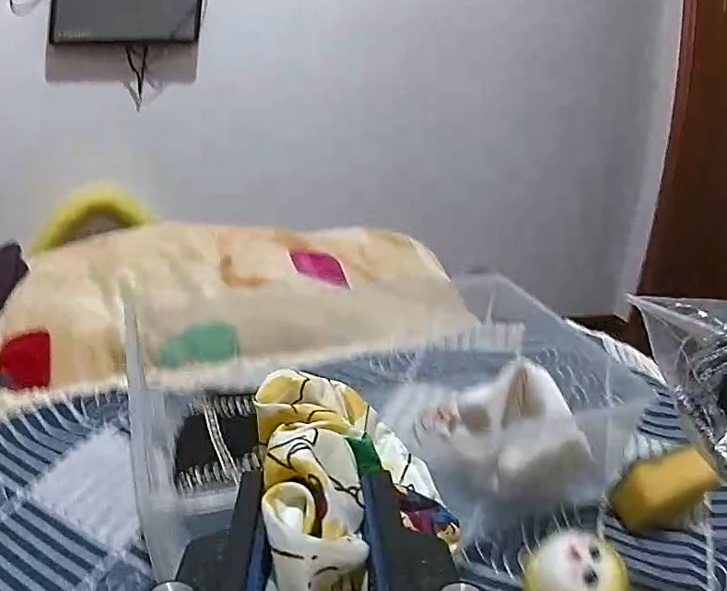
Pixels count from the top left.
I'd like the distance from the camera to the surface at column 103, row 174.
[A] 0.7 m
[B] 1.4 m
B

I'd like the distance from the camera to the surface at column 38, row 133.
[A] 1.3 m
[B] 0.7 m
[C] 2.4 m
A

I'd like the distance from the camera to the surface at column 512, row 437.
[A] 0.2 m
[B] 0.1 m
A

